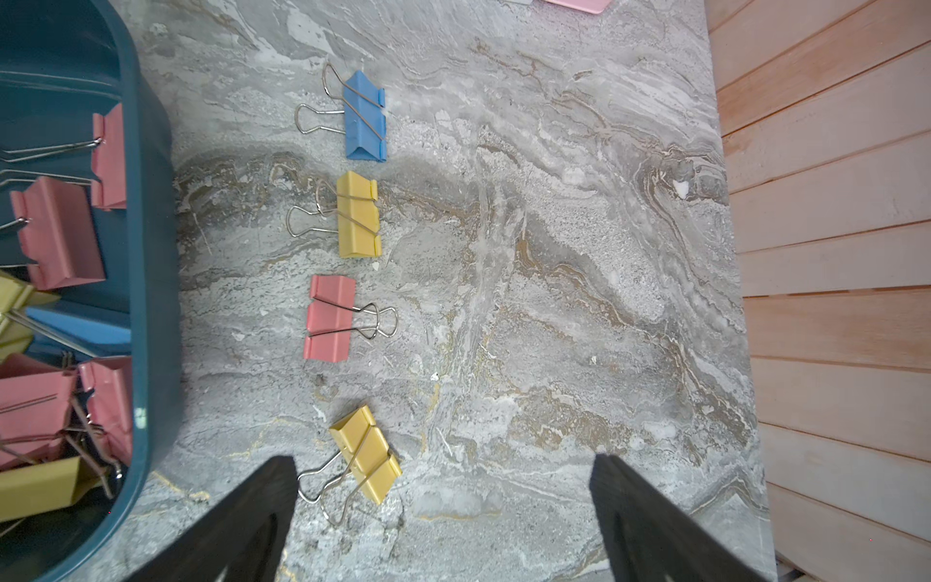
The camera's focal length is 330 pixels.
In a mirror-image copy of the picture, is the pink clip near (108, 156) farther left than the yellow clip near (357, 190)?
Answer: no
If the image were flipped vertically, which would be further left, the yellow clip near (357, 190) or the pink clip near (108, 156)?
Answer: the pink clip
